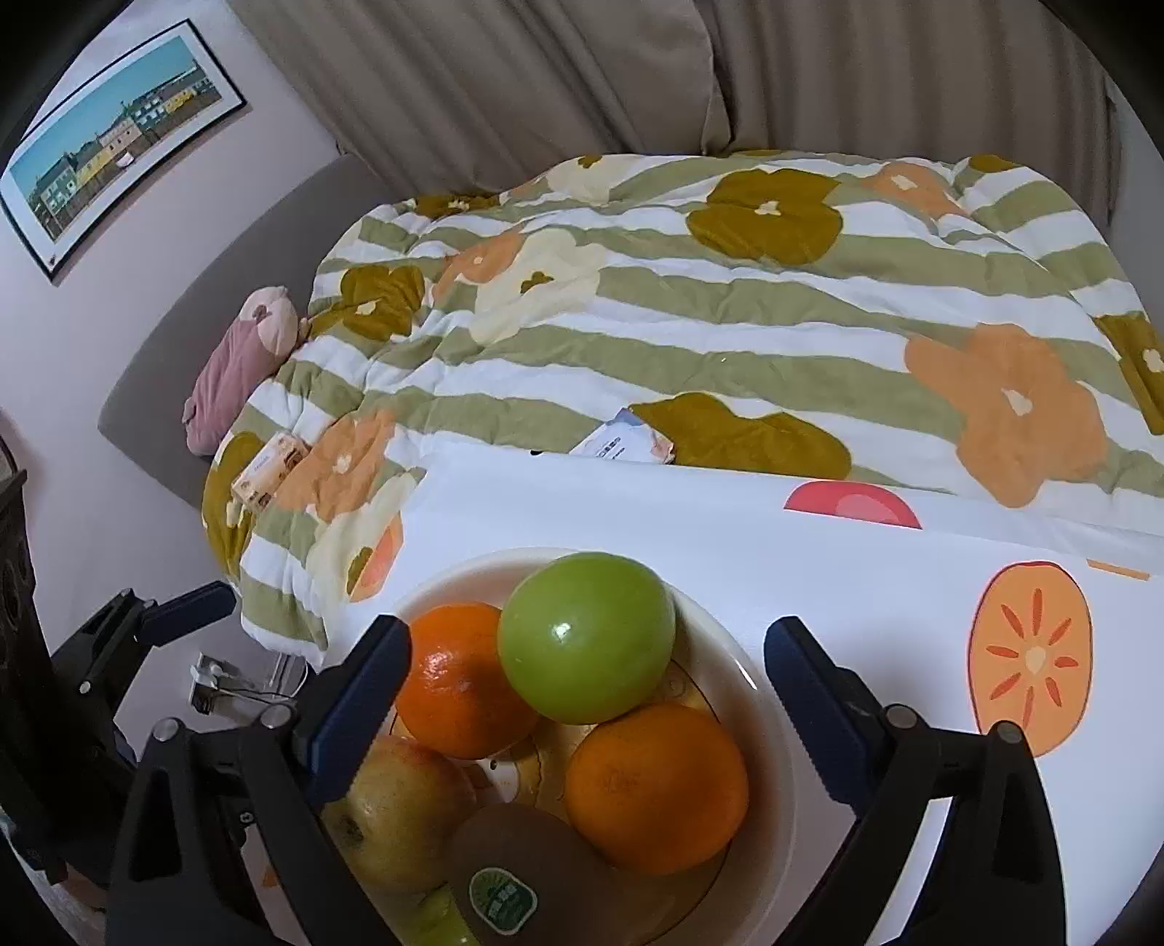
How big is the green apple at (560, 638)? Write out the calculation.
Actual span ≈ 5.2 cm
Endpoints: (498, 638), (674, 638)
Span in pixels = 674 - 498 = 176 px
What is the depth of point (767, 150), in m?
0.699
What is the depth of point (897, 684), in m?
0.128
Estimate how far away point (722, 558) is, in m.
0.183
